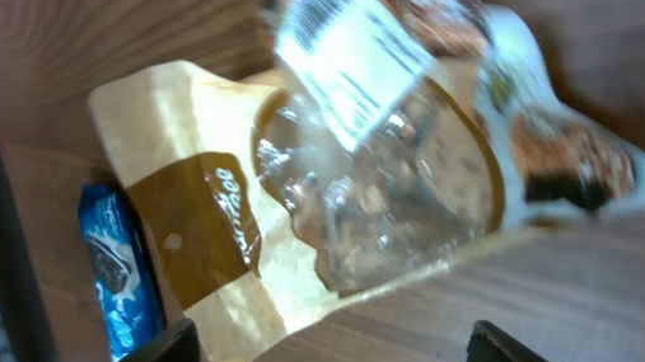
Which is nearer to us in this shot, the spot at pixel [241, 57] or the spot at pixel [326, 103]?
the spot at pixel [326, 103]
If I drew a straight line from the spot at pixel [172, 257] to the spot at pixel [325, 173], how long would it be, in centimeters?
9.5 cm
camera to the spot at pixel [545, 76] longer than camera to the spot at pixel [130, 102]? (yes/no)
no
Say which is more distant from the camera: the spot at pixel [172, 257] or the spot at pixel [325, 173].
the spot at pixel [172, 257]
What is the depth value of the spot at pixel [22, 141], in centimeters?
40.6 cm
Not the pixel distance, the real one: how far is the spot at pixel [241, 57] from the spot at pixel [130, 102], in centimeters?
6.0 cm
